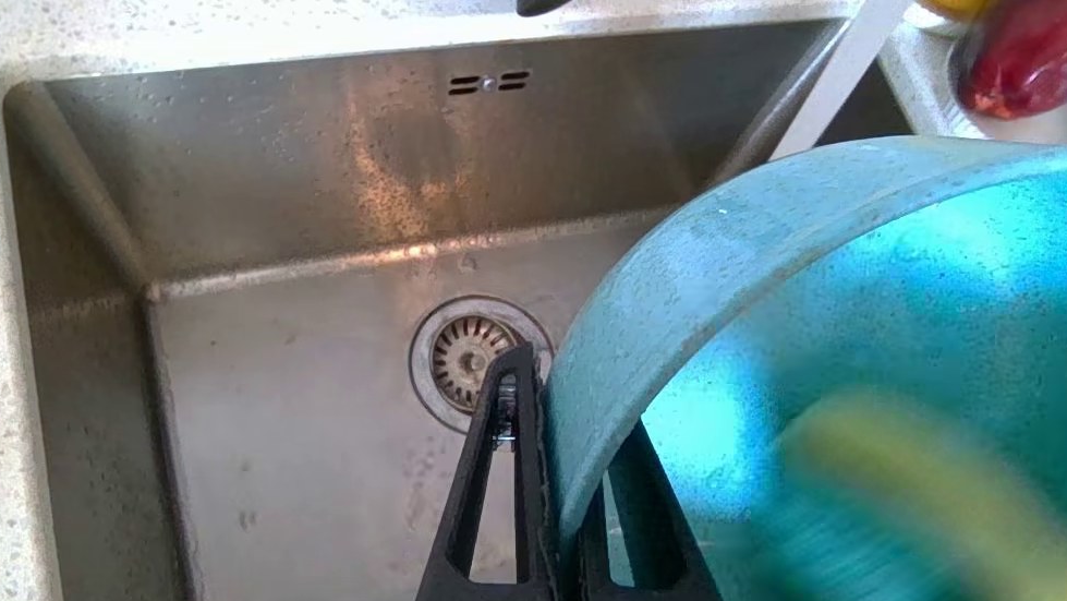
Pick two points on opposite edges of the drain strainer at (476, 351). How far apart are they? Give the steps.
Real size ≈ 11.0 cm
Edge pixels: (417, 393), (528, 315)
Size in the image = √((528 − 417)² + (393 − 315)²) = 136 px
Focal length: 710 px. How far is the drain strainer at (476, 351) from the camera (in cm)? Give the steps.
Distance from the camera = focal length × real size ÷ size in the image = 710 × 11.0 ÷ 136 = 57.4 cm
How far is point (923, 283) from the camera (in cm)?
14.4
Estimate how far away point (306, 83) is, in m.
0.381
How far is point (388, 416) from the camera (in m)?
0.533
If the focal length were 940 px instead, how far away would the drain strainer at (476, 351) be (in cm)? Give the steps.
Distance from the camera = focal length × real size ÷ size in the image = 940 × 11.0 ÷ 136 = 76.0 cm
